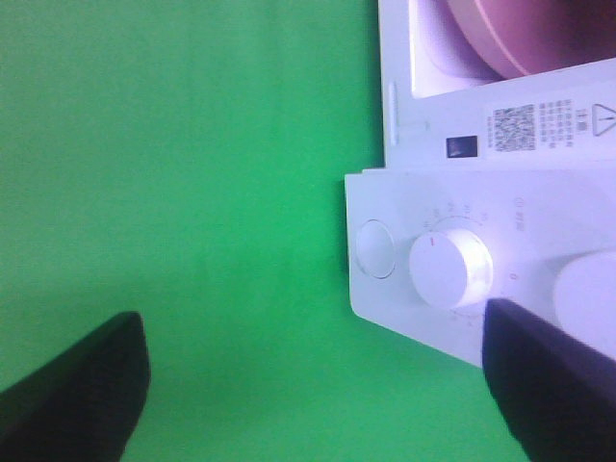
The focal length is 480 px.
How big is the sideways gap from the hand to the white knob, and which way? 6.5 centimetres right
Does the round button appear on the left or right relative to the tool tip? Right
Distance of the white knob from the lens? Approx. 21.2 centimetres
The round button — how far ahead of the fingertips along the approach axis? Approx. 14.2 centimetres
